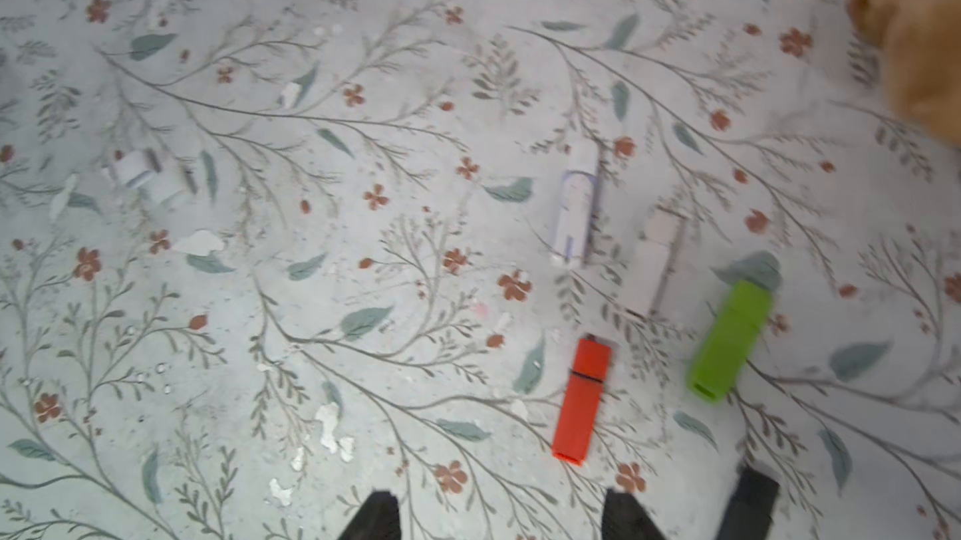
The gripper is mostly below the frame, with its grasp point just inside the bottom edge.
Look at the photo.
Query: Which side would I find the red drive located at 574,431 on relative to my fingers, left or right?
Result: Looks like right.
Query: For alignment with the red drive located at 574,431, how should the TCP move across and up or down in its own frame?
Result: You'd move 34 millimeters to the right and 75 millimeters down.
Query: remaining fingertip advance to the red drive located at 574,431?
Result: 98 millimeters.
